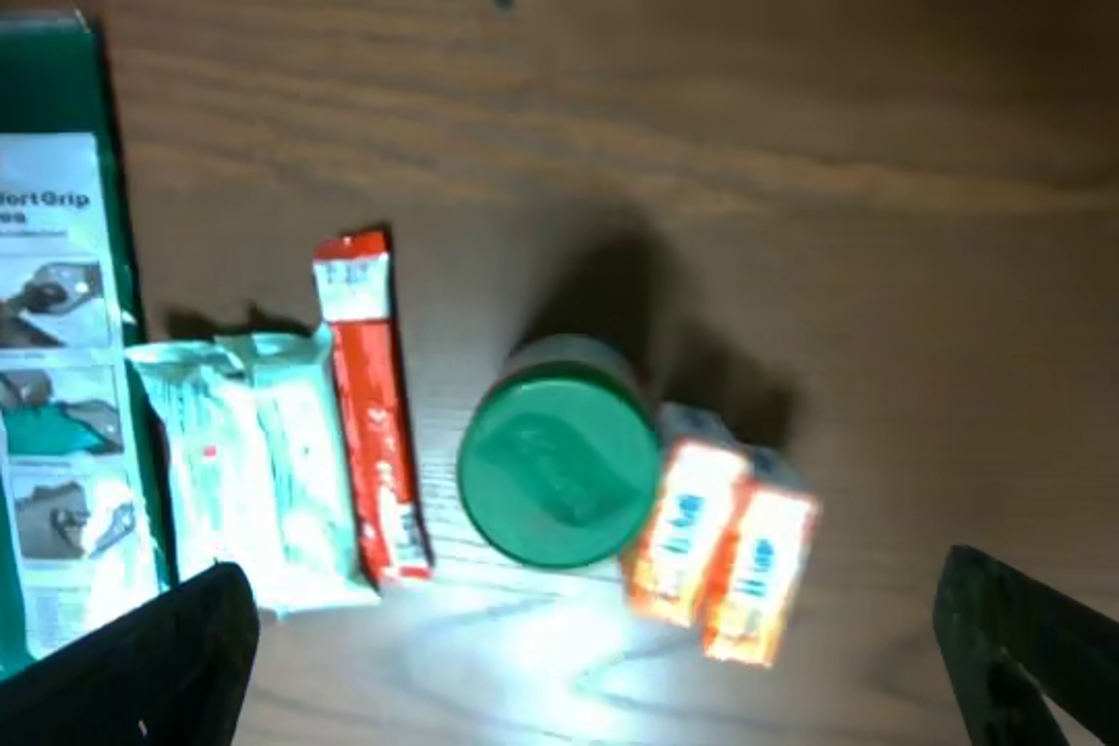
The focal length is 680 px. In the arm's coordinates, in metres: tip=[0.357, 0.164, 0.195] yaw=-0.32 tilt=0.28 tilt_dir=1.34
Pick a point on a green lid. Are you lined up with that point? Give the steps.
Green lid: at (558, 452)
Spot straight below the gripper: (593, 427)
Offset right in the picture: about -0.011 m
Offset up in the picture: about -0.008 m
Picture right, in the arm's axes = (cos(yaw), sin(yaw)) = (cos(-0.32), sin(-0.32)) = (0.949, -0.315)
Picture up, in the arm's axes = (-sin(yaw), cos(yaw)) = (0.315, 0.949)
Move = offset right * picture right + offset up * picture up = -0.011 * (0.949, -0.315) + (-0.008) * (0.315, 0.949) = (-0.013, -0.004) m
Target = tip + move = (0.357, 0.164) + (-0.013, -0.004) = (0.344, 0.160) m
Length of the move = sqrt((-0.013)^2 + (-0.004)^2) = 0.014 m
Lined up (within 0.02 m)? 0.014 < 0.02, so yes
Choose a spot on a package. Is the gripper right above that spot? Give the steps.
Package: at (241, 392)
Spot straight below the gripper: (593, 427)
Offset right in the picture: about -0.145 m
Offset up in the picture: about -0.003 m
Picture right, in the arm's axes = (cos(yaw), sin(yaw)) = (cos(-0.32), sin(-0.32)) = (0.949, -0.315)
Picture up, in the arm's axes = (-sin(yaw), cos(yaw)) = (0.315, 0.949)
Move = offset right * picture right + offset up * picture up = -0.145 * (0.949, -0.315) + (-0.003) * (0.315, 0.949) = (-0.139, 0.043) m
Target = tip + move = (0.357, 0.164) + (-0.139, 0.043) = (0.218, 0.207) m
Length of the move = sqrt((-0.139)^2 + 0.043^2) = 0.145 m
Lined up (within 0.02 m)? 0.145 >= 0.02, so no
